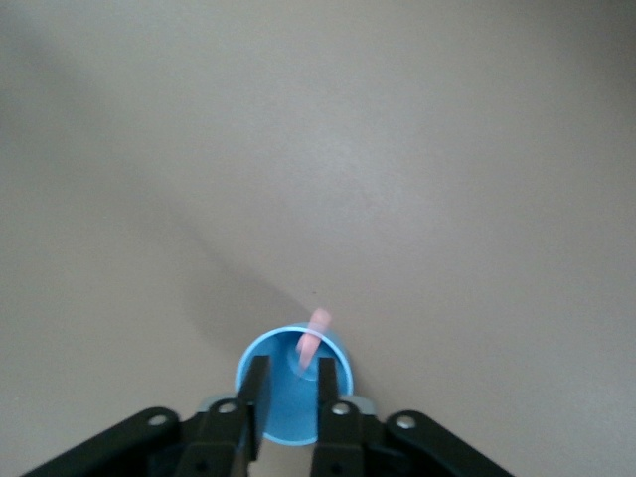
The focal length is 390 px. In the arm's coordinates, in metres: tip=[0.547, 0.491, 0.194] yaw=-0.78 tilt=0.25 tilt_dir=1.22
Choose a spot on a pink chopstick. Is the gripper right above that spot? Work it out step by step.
Pink chopstick: at (313, 339)
Spot straight below the gripper: (322, 340)
Error right in the image ≈ -0.008 m
Error up in the image ≈ -0.001 m
Image right, in the arm's axes = (cos(yaw), sin(yaw)) = (cos(-0.78), sin(-0.78)) = (0.711, -0.703)
Image up, in the arm's axes = (-sin(yaw), cos(yaw)) = (0.703, 0.711)
Move = error right × image right + error up × image up = -0.008 × (0.711, -0.703) + (-0.001) × (0.703, 0.711) = (-0.006, 0.005) m
Target = tip + move = (0.547, 0.491) + (-0.006, 0.005) = (0.541, 0.496) m
Distance to move = √((-0.006)² + 0.005²) = 0.008 m
Lined up (within 0.02 m)? 0.008 < 0.02, so yes
